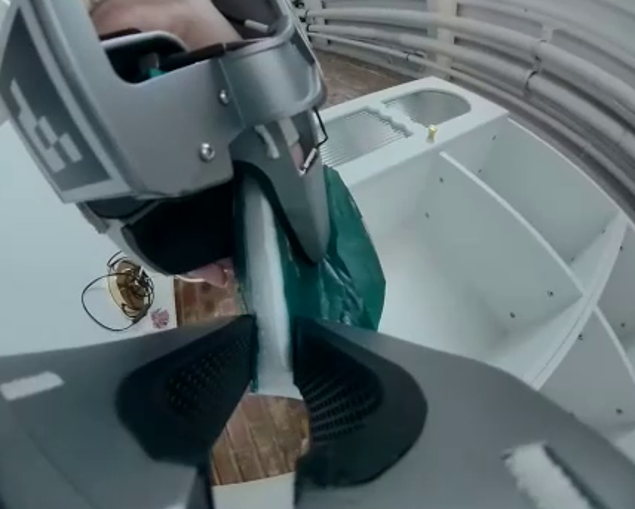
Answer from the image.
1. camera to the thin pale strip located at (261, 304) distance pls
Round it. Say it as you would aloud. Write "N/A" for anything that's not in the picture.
Four inches.
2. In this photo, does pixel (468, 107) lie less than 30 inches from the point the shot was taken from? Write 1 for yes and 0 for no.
1
